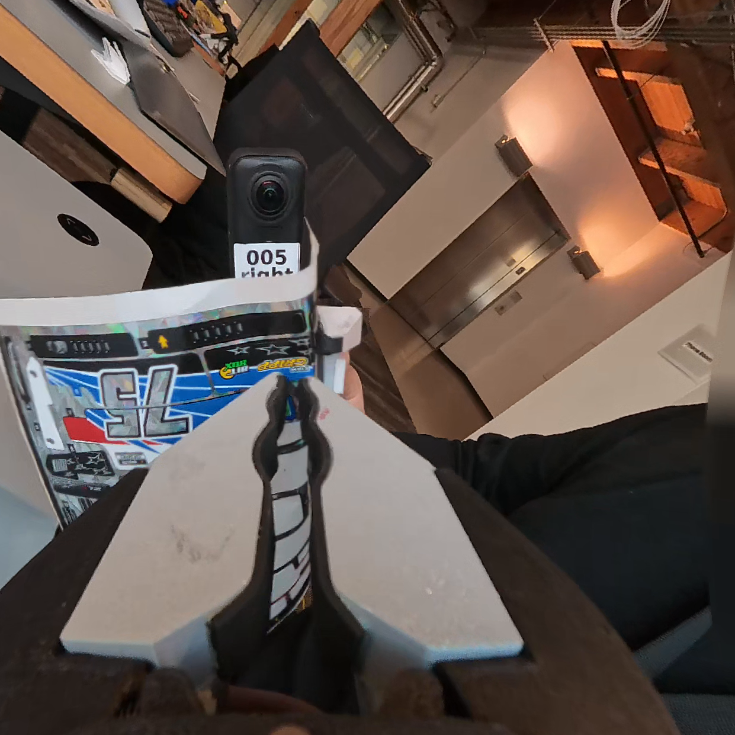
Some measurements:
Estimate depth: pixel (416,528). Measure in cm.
8.2 centimeters.

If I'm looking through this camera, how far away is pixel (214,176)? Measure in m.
1.091 meters.

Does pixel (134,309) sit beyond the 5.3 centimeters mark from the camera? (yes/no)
Yes.

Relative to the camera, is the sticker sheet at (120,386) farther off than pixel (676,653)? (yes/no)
No.

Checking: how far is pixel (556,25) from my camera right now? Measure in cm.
499.7 centimeters.

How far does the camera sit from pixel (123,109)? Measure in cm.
42.2 centimeters.

